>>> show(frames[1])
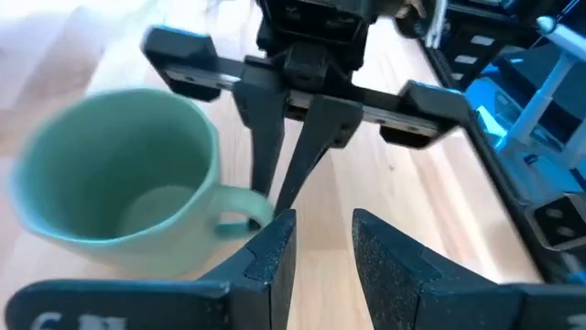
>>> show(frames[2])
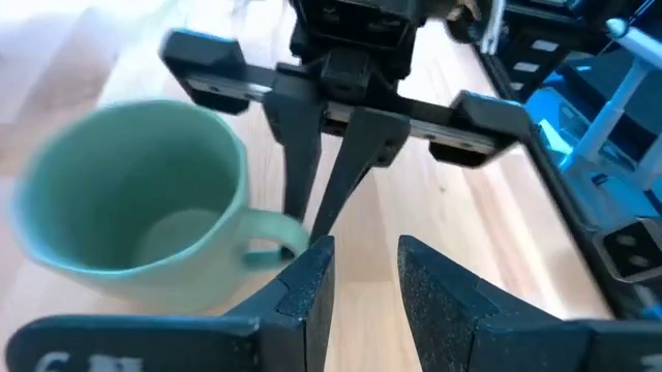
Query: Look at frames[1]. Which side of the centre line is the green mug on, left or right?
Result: Left.
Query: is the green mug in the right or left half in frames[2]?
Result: Left.
